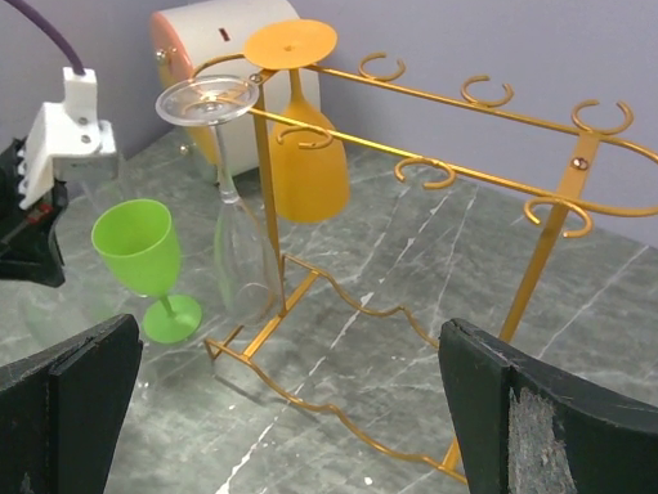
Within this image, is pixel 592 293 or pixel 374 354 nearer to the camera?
pixel 374 354

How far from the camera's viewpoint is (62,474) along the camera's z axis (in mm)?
99

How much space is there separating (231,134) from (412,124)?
29.4cm

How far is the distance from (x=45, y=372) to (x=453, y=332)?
97 mm

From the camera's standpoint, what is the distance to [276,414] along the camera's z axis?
54.4 cm

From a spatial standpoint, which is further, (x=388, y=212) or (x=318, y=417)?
(x=388, y=212)

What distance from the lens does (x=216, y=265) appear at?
0.437 meters

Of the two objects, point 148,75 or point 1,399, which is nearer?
point 1,399

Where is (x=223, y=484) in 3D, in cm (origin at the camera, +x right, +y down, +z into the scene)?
(-10.6, 23.8, 49.4)

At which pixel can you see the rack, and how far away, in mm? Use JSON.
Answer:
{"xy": [569, 169], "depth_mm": 297}

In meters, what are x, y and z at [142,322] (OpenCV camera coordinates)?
(-0.238, 0.096, 0.631)

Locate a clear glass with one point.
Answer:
(237,218)

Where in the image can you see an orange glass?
(305, 153)

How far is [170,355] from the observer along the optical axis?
59.8 cm

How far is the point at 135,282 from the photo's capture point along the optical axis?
52.3 cm

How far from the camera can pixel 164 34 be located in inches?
25.96

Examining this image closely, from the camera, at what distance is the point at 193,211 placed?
30.48 inches

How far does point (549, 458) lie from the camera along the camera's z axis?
81mm

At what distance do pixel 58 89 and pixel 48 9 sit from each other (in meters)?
0.110
